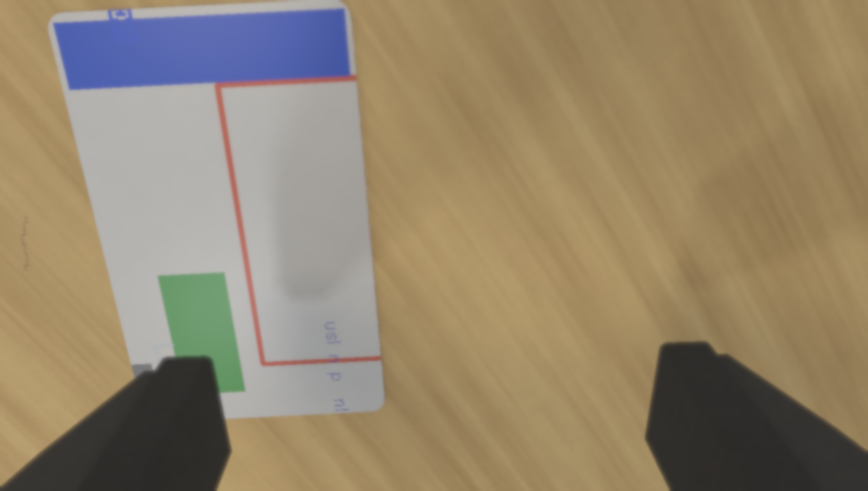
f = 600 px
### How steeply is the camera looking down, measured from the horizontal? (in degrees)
Approximately 70 deg

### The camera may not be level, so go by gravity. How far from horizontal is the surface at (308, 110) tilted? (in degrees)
Approximately 0 deg

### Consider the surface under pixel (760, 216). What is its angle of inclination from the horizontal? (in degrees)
Approximately 0 deg

